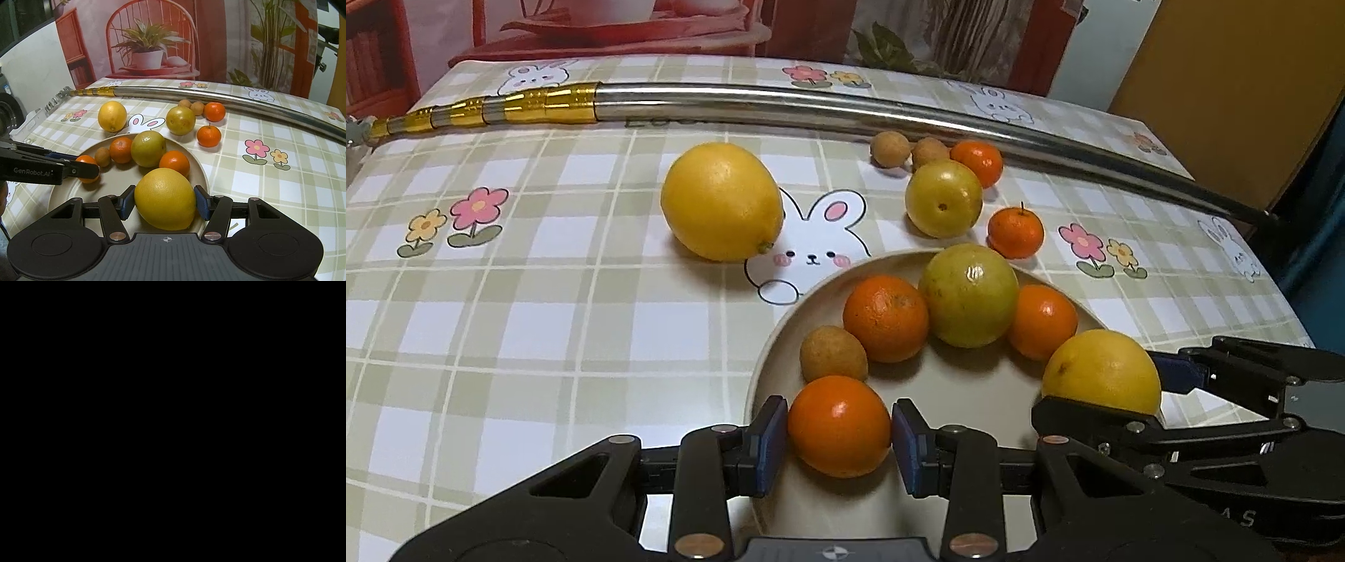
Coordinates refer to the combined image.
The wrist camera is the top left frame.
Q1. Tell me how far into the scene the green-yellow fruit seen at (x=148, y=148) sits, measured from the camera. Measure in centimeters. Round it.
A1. About 20 cm

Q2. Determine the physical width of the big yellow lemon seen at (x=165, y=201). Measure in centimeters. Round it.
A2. About 5 cm

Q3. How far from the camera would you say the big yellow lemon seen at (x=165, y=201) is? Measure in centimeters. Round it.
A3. About 11 cm

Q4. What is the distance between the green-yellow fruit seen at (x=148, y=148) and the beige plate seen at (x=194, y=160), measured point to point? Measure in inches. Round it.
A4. About 2 in

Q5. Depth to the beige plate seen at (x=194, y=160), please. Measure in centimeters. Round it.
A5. About 20 cm

